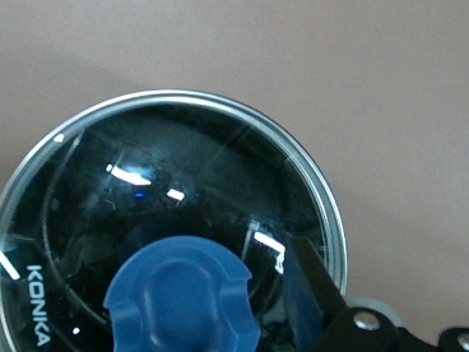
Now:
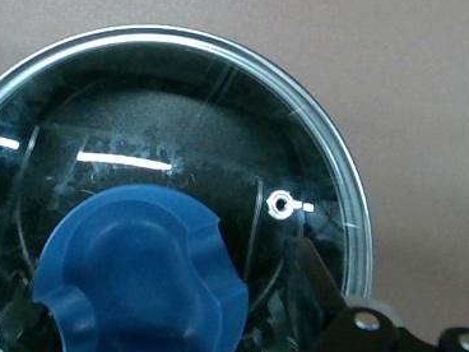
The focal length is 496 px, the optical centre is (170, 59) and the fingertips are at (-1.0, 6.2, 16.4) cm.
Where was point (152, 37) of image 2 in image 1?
[202, 102]
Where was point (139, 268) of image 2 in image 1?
[182, 297]
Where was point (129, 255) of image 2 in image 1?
[176, 286]
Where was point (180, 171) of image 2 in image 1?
[195, 201]
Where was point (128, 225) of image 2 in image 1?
[178, 263]
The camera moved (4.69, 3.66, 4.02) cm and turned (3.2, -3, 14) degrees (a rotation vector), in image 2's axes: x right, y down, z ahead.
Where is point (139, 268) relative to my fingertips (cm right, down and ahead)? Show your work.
In image 1: (182, 297)
Lens distortion: small
With the camera's turn undone = (182, 297) rotated by (-3.2, 3, -14) degrees = (271, 320)
Parallax in x = 271 - 139 = 132 px
Pixels from centre = 271 - 170 = 101 px
Depth = (focal length * move right - pixels from centre * move ahead) / parallax = (496 * 4.69 - 101 * 4.02) / 132 = (2326.24 - 406.02) / 132 = 1920.22 / 132 = 14.5 cm
Right of the camera = (x - centre x) * depth / focal length = (139 - 170) * 14.5 / 496 = -0.9 cm
Down from the camera = (y - centre y) * depth / focal length = (268 - 59) * 14.5 / 496 = 6.1 cm
Offset = (right, down, depth) - fingertips = (-0.9, 6.1, 14.5) - (-1.0, 6.2, 16.4) = (0.1, -0.1, -1.9) cm
Would closing now pinch that exact spot? yes
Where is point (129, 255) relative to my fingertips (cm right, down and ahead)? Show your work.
In image 1: (176, 286)
Lens distortion: small
With the camera's turn undone = (176, 286) rotated by (-3.2, 3, -14) degrees = (262, 310)
Parallax in x = 262 - 129 = 133 px
Pixels from centre = 262 - 170 = 92 px
Depth = (focal length * move right - pixels from centre * move ahead) / parallax = (496 * 4.69 - 92 * 4.02) / 133 = (2326.24 - 369.84) / 133 = 1956.4 / 133 = 14.7 cm
Right of the camera = (x - centre x) * depth / focal length = (129 - 170) * 14.7 / 496 = -1.2 cm
Down from the camera = (y - centre y) * depth / focal length = (255 - 59) * 14.7 / 496 = 5.8 cm
Offset = (right, down, depth) - fingertips = (-1.2, 5.8, 14.7) - (-1.0, 6.2, 16.4) = (-0.2, -0.4, -1.7) cm
Would closing now pinch that exact spot? yes
